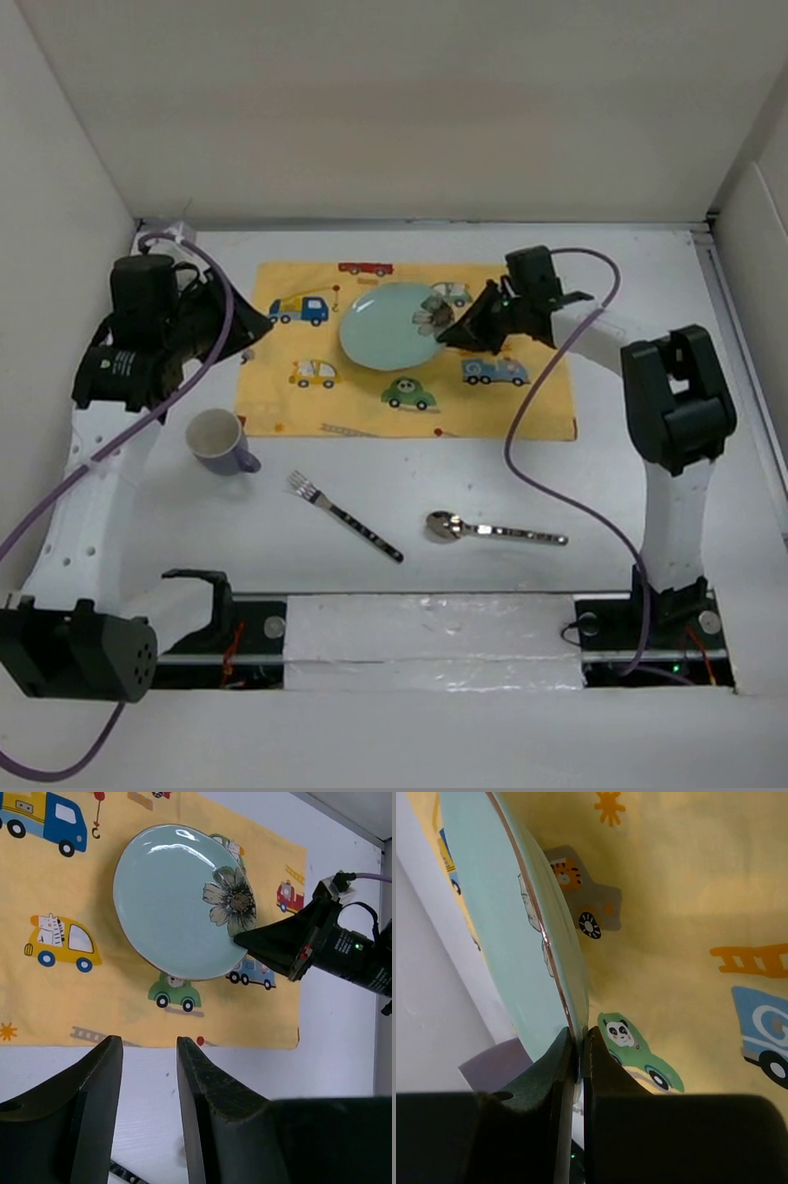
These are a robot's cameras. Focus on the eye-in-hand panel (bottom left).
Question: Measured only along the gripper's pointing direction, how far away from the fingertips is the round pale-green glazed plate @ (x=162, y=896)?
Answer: 11.5 inches

